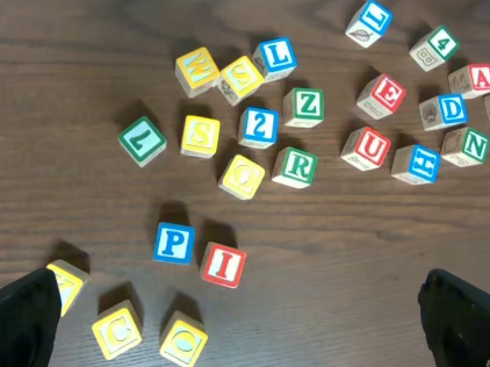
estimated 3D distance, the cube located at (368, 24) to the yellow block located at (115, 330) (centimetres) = 36.2
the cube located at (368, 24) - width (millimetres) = 35
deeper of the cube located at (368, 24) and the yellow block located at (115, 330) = cube
